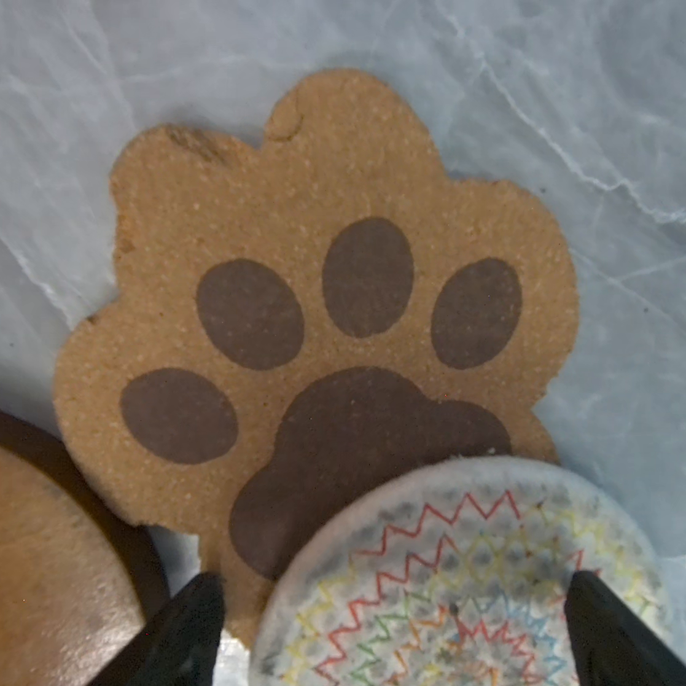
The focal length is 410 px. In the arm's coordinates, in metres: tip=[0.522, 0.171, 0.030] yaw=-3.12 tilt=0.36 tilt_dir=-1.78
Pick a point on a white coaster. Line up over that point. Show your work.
White coaster: pixel (413, 631)
Going straight down, the gripper lands at: (396, 593)
Error right in the image ~ 0.004 m
Error up in the image ~ -0.009 m
Image right, in the arm's axes = (cos(yaw), sin(yaw)) = (cos(-3.12), sin(-3.12)) = (-1.000, -0.022)
Image up, in the arm's axes = (-sin(yaw), cos(yaw)) = (0.022, -1.000)
Move = error right * image right + error up * image up = 0.004 * (-1.000, -0.022) + (-0.009) * (0.022, -1.000) = (-0.004, 0.009) m
New position = tip + move = (0.522, 0.171) + (-0.004, 0.009) = (0.518, 0.180) m
Distance to move = sqrt((-0.004)**2 + 0.009**2) = 0.010 m
Already lined up (within 0.02 m)? 0.010 < 0.02, so yes
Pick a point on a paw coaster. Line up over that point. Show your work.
Paw coaster: pixel (335, 333)
Going straight down, the gripper lands at: (396, 593)
Error right in the image ~ -0.013 m
Error up in the image ~ 0.054 m
Image right, in the arm's axes = (cos(yaw), sin(yaw)) = (cos(-3.12), sin(-3.12)) = (-1.000, -0.022)
Image up, in the arm's axes = (-sin(yaw), cos(yaw)) = (0.022, -1.000)
Move = error right * image right + error up * image up = -0.013 * (-1.000, -0.022) + 0.054 * (0.022, -1.000) = (0.014, -0.054) m
New position = tip + move = (0.522, 0.171) + (0.014, -0.054) = (0.536, 0.117) m
Distance to move = sqrt(0.014**2 + (-0.054)**2) = 0.056 m
Already lined up (within 0.02 m)? 0.056 >= 0.02, so no
